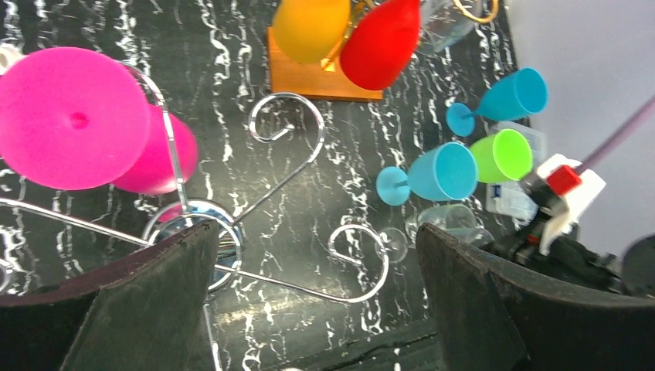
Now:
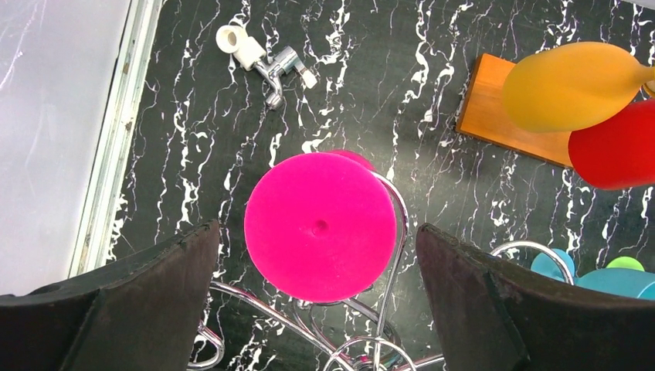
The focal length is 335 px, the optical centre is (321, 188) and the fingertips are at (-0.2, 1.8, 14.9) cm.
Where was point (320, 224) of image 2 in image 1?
[80, 118]
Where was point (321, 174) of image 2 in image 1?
[72, 67]
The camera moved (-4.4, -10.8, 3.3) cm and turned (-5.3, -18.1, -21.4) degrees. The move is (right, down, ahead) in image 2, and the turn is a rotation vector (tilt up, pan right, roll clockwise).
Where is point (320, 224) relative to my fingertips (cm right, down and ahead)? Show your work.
In image 1: (80, 118)
Lens distortion: small
Corrected for the turn = (80, 118) rotated by (5.3, 18.1, 21.4) degrees = (248, 41)
Parallax in y = 41 − 224 = -183 px
Pixels from centre = 41 − 188 = -147 px
Depth = (focal length × move down − pixels from centre × move ahead) ÷ parallax = (335 × (-10.8) − (-147) × 3.3) ÷ (-183) = (-3618 − (-485.1)) ÷ (-183) = -3132.9 ÷ (-183) = 17.1 cm
Right of the camera = (x − centre x) × depth ÷ focal length = (320 − 321) × 17.1 ÷ 335 = -0.1 cm
Down from the camera = (y − centre y) × depth ÷ focal length = (224 − 188) × 17.1 ÷ 335 = 1.8 cm
Offset = (right, down, depth) − fingertips = (-0.1, 1.8, 17.1) − (-0.2, 1.8, 14.9) = (0.1, 0.0, 2.2) cm
Between the fingers? maybe
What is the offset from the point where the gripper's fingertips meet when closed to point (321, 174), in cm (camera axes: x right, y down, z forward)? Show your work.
In image 1: (72, 67)
Lens distortion: small
Corrected for the turn = (72, 67) rotated by (5.3, 18.1, 21.4) degrees = (257, -7)
Parallax in y = -7 − 174 = -181 px
Pixels from centre = -7 − 188 = -195 px
Depth = (focal length × move down − pixels from centre × move ahead) ÷ parallax = (335 × (-10.8) − (-195) × 3.3) ÷ (-181) = (-3618 − (-643.5)) ÷ (-181) = -2974.5 ÷ (-181) = 16.4 cm
Right of the camera = (x − centre x) × depth ÷ focal length = (321 − 321) × 16.4 ÷ 335 = 0.0 cm
Down from the camera = (y − centre y) × depth ÷ focal length = (174 − 188) × 16.4 ÷ 335 = -0.7 cm
Offset = (right, down, depth) − fingertips = (0.0, -0.7, 16.4) − (-0.2, 1.8, 14.9) = (0.2, -2.5, 1.5) cm
Between the fingers? no
